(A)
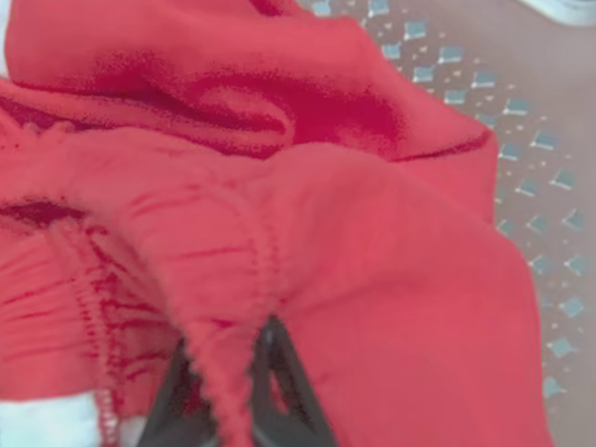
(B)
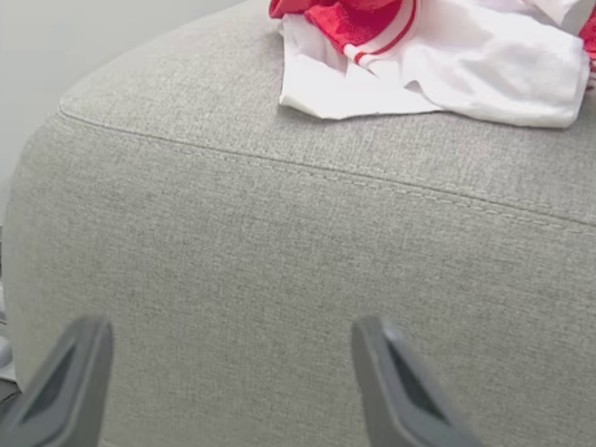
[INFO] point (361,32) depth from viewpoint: 36 cm
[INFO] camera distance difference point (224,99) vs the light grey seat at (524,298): 7 cm
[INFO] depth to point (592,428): 29 cm
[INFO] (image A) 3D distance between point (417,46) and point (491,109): 3 cm
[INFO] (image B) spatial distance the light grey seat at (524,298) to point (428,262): 4 cm
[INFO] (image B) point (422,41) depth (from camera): 35 cm
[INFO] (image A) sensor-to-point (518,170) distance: 20 cm
